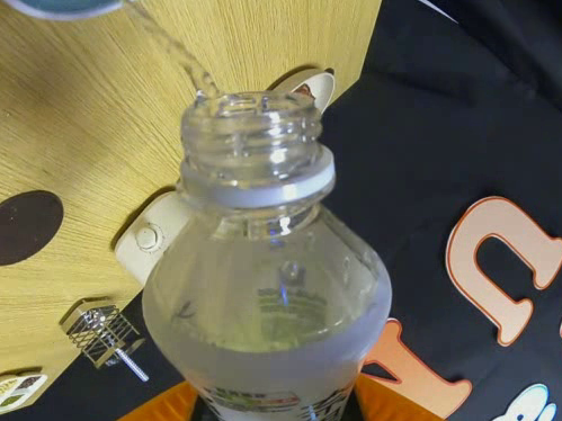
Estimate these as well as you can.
The surface at (192,1) — depth?

About 280 millimetres.

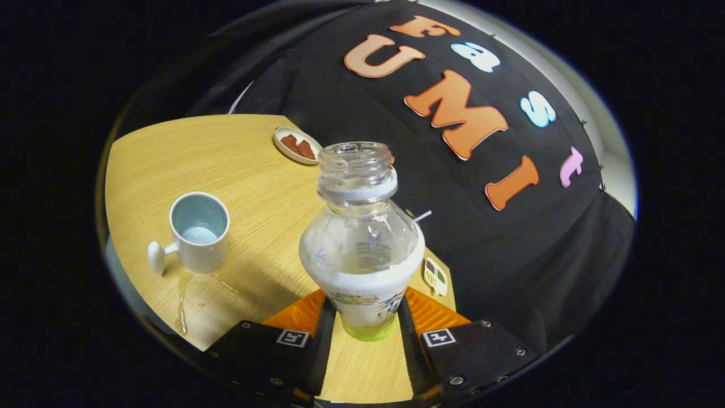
The counter at (238,164) — depth?

About 384 millimetres.

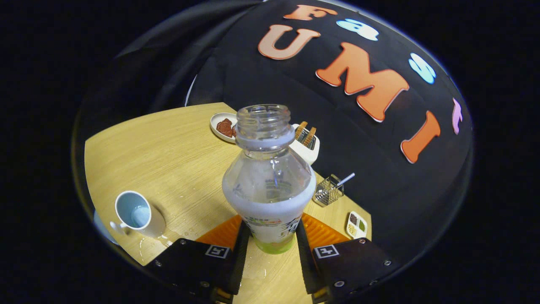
The surface at (295,86) — depth?

About 541 millimetres.

